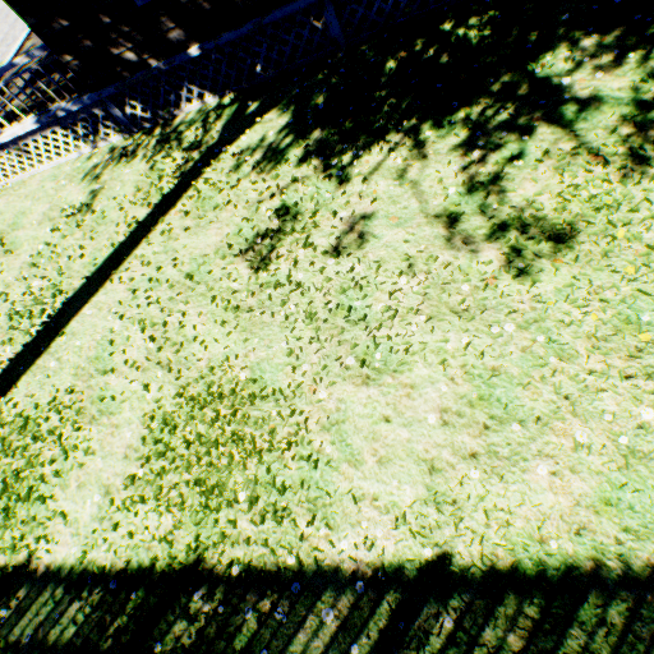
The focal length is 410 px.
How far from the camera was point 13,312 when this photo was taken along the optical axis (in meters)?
7.84

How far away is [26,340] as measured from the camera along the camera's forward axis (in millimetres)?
7373

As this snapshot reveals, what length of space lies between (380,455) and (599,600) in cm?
199

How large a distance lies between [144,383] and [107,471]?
115cm

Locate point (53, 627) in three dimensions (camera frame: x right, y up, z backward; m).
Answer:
(-2.99, -3.28, -4.72)

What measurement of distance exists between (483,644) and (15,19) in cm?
2837

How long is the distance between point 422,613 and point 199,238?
5.83 m

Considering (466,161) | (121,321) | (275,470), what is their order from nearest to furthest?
(275,470) → (466,161) → (121,321)

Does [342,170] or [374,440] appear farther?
[342,170]

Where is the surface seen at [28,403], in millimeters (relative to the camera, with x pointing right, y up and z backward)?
(-4604, -1162, -6589)

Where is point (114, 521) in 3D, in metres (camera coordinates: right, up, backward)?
(-2.49, -2.28, -5.00)

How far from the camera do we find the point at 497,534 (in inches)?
135

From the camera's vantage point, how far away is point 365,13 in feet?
23.3

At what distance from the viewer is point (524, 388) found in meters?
3.82

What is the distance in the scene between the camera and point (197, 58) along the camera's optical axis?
25.9 ft

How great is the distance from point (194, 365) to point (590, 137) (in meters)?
5.73

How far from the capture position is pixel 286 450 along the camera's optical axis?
14.6 ft

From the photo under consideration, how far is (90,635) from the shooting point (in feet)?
14.8

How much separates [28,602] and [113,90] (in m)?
8.65

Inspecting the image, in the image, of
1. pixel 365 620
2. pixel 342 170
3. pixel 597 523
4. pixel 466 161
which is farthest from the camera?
pixel 342 170

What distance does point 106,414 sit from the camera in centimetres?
583

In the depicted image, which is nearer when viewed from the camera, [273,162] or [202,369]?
[202,369]

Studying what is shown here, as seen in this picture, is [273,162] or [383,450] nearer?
[383,450]
